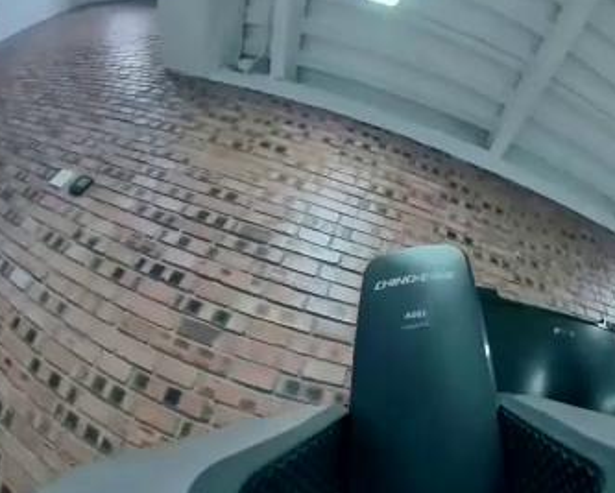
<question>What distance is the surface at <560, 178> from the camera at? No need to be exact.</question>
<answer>1.5 m</answer>
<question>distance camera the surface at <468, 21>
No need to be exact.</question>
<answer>1.2 m</answer>
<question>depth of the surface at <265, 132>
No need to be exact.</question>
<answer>1.4 m</answer>
